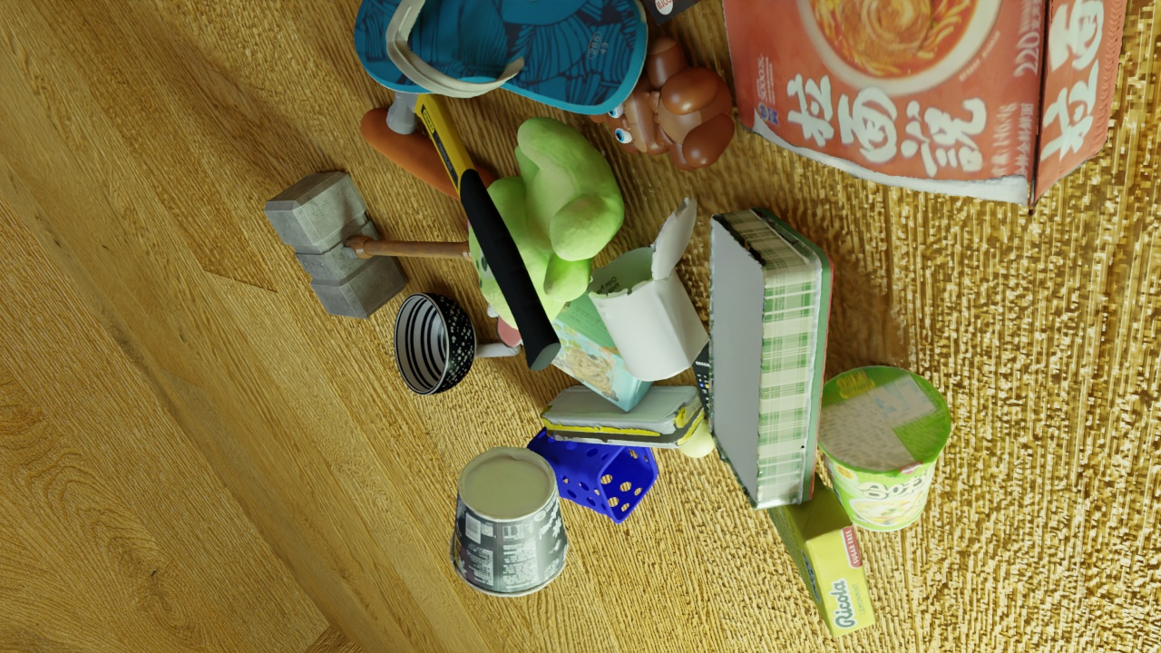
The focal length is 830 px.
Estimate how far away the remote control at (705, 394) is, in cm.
77.7
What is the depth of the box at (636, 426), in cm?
86.0
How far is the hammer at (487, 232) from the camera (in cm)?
68.3
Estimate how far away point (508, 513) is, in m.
0.85
